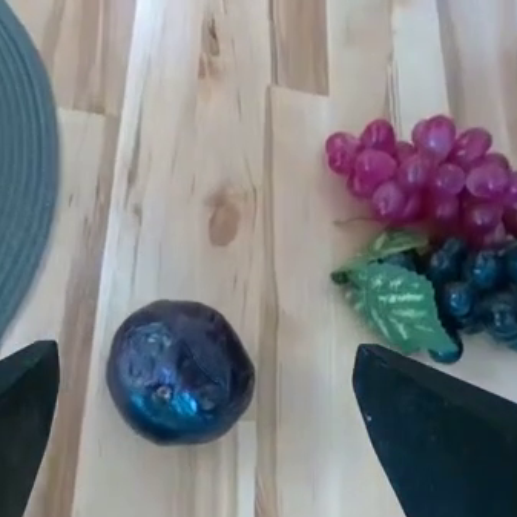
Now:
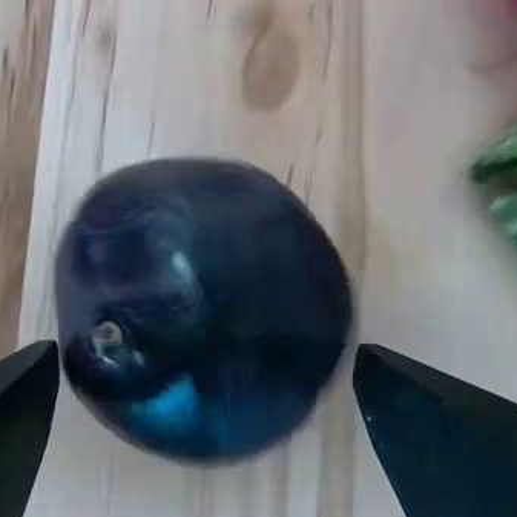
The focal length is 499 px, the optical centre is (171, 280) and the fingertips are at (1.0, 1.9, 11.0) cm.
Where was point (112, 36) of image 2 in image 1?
[140, 208]
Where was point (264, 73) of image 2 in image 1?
[220, 226]
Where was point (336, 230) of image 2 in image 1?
[262, 312]
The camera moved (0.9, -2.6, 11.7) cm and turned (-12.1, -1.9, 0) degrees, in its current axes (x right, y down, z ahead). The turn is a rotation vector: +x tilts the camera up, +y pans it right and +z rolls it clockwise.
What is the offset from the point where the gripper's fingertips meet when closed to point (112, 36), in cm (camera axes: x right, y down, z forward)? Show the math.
Same point in image 1: (140, 208)
Lens distortion: small
With the camera's turn undone = (140, 208) rotated by (12.1, 1.9, 0) degrees = (155, 96)
Parallax in y = 96 - 36 = 60 px
Pixels from centre = 96 - 280 = -184 px
Depth = (focal length * move down - pixels from centre * move ahead) / parallax = (499 * (-2.6) - (-184) * 11.7) / 60 = (-1297.4 - (-2152.8)) / 60 = 855.4 / 60 = 14.3 cm
Right of the camera = (x - centre x) * depth / focal length = (112 - 171) * 14.3 / 499 = -1.7 cm
Down from the camera = (y - centre y) * depth / focal length = (36 - 280) * 14.3 / 499 = -7.0 cm
Offset = (right, down, depth) - fingertips = (-1.7, -7.0, 14.3) - (1.0, 1.9, 11.0) = (-2.7, -8.9, 3.3) cm
Between the fingers? no
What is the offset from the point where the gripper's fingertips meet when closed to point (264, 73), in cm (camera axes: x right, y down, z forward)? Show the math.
Same point in image 1: (220, 226)
Lens distortion: small
With the camera's turn undone = (220, 226) rotated by (12.1, 1.9, 0) degrees = (240, 115)
Parallax in y = 115 - 73 = 42 px
Pixels from centre = 115 - 280 = -165 px
Depth = (focal length * move down - pixels from centre * move ahead) / parallax = (499 * (-2.6) - (-165) * 11.7) / 42 = (-1297.4 - (-1930.5)) / 42 = 633.1 / 42 = 15.1 cm
Right of the camera = (x - centre x) * depth / focal length = (264 - 171) * 15.1 / 499 = 2.8 cm
Down from the camera = (y - centre y) * depth / focal length = (73 - 280) * 15.1 / 499 = -6.3 cm
Offset = (right, down, depth) - fingertips = (2.8, -6.3, 15.1) - (1.0, 1.9, 11.0) = (1.8, -8.2, 4.1) cm
Between the fingers? no
